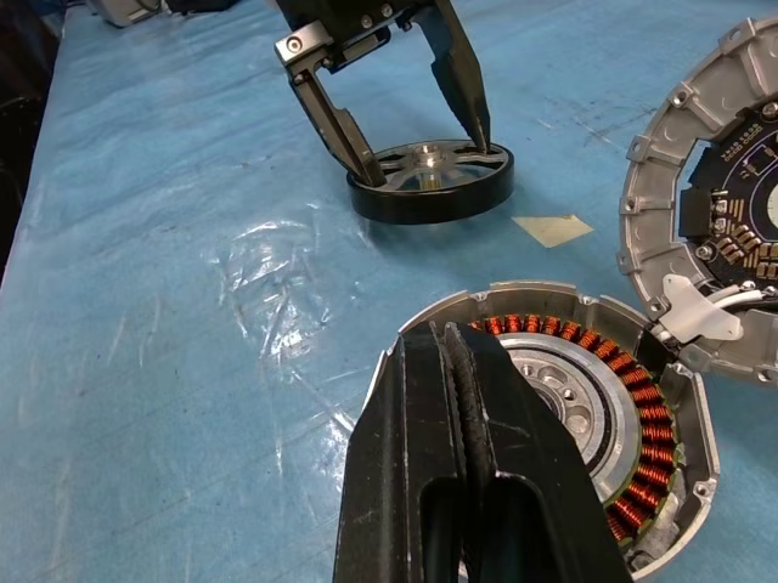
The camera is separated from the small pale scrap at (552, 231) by 0.228 m.
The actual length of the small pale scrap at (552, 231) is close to 0.029 m.
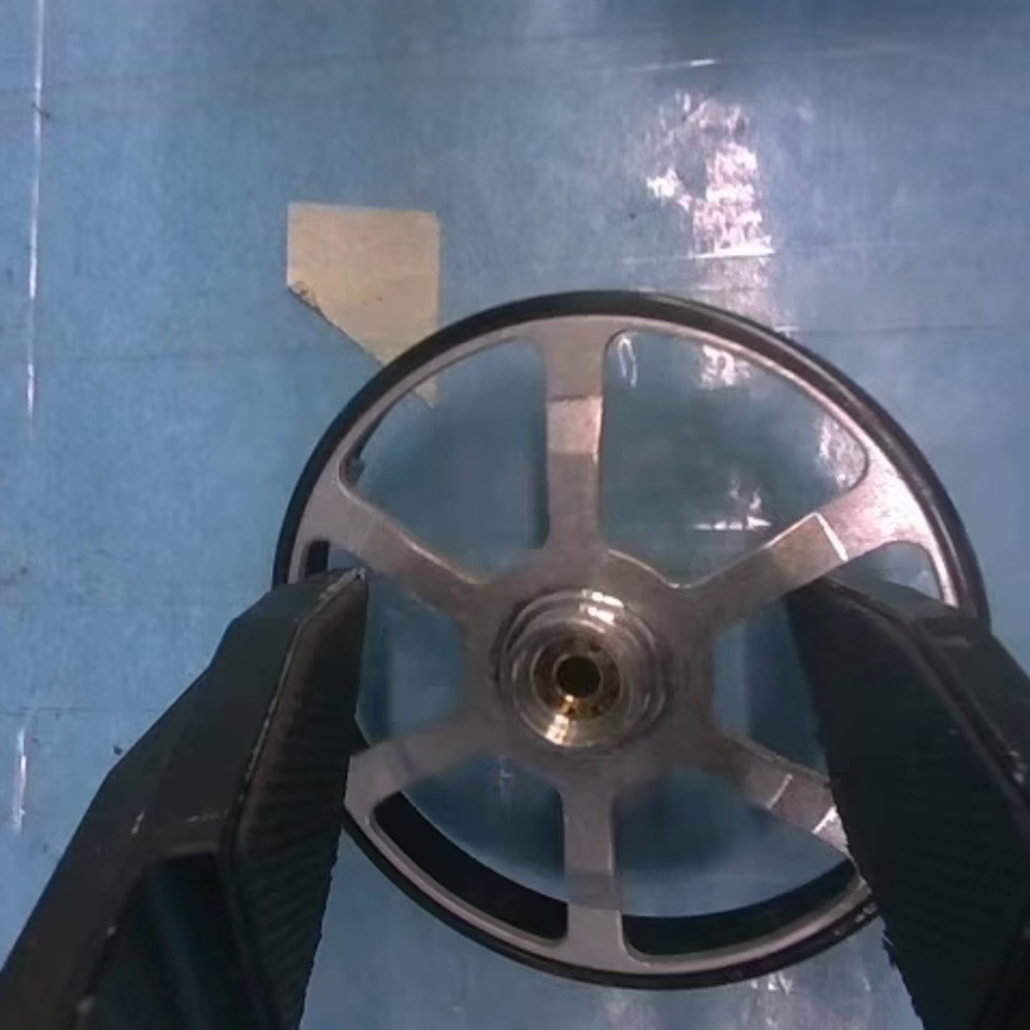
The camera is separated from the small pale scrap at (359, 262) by 0.128 m.
